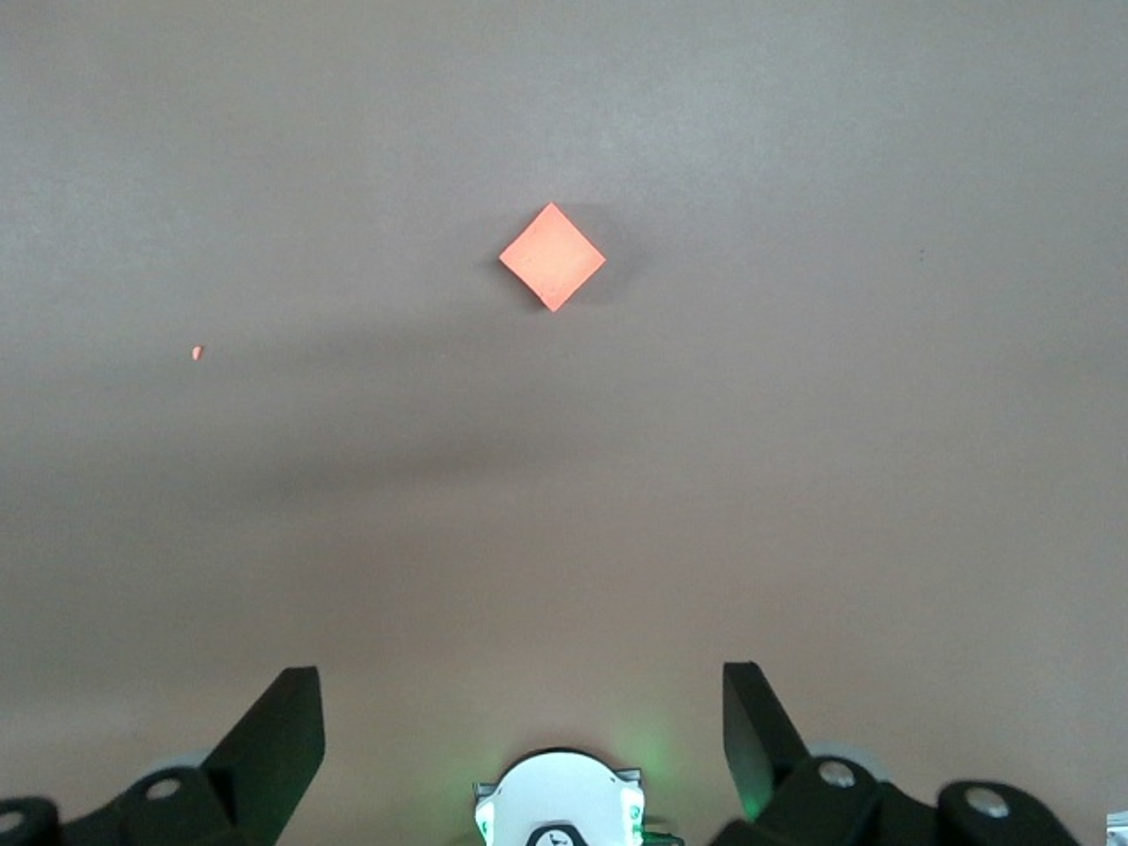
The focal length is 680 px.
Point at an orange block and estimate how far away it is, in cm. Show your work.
Location: (550, 256)
Endpoints: (526, 230), (580, 285)
Size in pixels = √((580 - 526)² + (285 - 230)²) = 77 px
True size ≈ 6.0 cm
Distance = focal length · true size / size in pixels = 680 · 6.0 / 77 = 53.0 cm
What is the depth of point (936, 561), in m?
0.69
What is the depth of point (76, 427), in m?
0.62
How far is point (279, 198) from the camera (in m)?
0.57
